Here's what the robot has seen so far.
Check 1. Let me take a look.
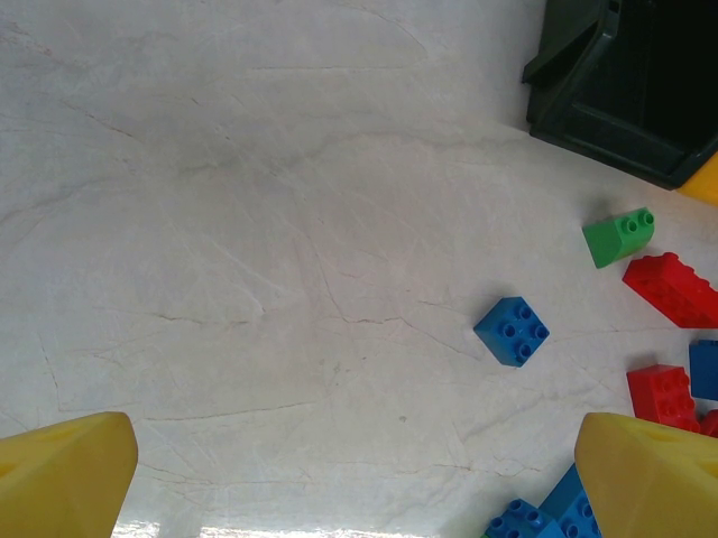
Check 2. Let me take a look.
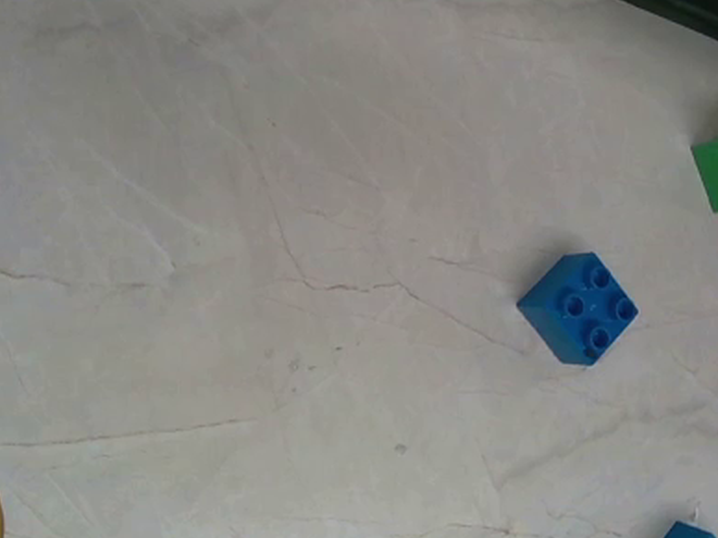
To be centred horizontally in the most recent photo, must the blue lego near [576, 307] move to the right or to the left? Left.
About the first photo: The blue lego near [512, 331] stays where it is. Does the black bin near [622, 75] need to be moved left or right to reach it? Left.
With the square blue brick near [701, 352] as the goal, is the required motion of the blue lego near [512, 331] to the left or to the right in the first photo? Right.
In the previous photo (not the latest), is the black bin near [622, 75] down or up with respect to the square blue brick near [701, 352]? Up.
